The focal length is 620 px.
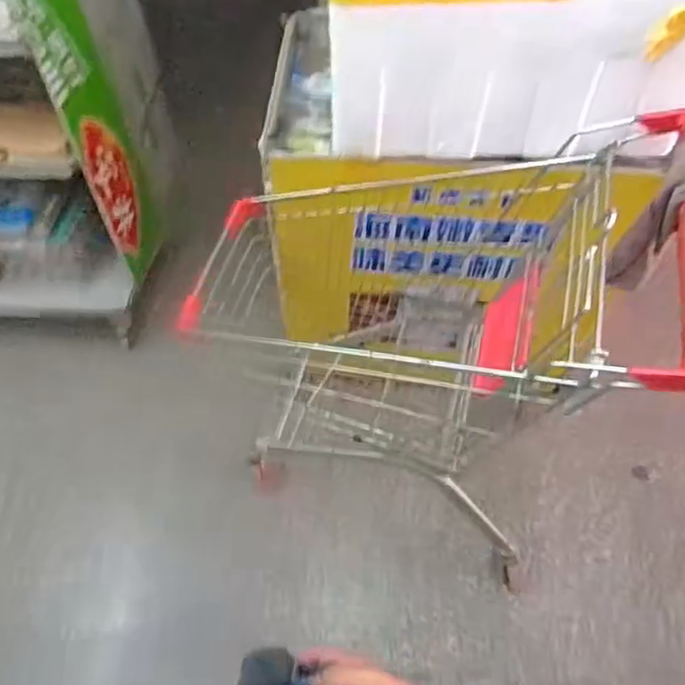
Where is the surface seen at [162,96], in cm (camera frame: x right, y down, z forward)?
(-60.9, -82.1, 211.2)

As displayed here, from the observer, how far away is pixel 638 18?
977 millimetres

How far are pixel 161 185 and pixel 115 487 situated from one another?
1.14 meters

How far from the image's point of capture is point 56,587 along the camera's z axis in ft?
5.05

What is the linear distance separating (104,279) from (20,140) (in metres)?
0.51

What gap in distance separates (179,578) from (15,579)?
0.44 meters

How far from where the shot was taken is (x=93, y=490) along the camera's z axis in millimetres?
1628

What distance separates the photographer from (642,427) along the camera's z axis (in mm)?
1637

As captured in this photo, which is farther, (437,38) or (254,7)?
(254,7)

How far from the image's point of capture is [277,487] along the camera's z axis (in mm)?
1542

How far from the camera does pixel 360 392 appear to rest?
1.34 m

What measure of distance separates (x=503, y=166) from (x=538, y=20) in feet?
0.80

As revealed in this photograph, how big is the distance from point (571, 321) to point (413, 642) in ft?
2.91

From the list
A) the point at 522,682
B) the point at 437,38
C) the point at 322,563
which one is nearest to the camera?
the point at 437,38

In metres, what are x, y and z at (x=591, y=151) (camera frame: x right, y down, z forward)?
(0.420, -0.321, 1.109)

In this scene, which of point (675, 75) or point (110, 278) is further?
point (110, 278)

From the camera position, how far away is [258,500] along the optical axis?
153.6 centimetres

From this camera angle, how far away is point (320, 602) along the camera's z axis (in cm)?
148.6

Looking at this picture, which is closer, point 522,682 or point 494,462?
point 522,682

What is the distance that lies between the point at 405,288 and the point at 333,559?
0.69 meters

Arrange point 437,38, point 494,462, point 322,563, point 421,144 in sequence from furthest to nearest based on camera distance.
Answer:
point 494,462, point 322,563, point 421,144, point 437,38

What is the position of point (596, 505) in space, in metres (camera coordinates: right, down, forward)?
(0.660, 0.429, 1.635)

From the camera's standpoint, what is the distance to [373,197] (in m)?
1.25
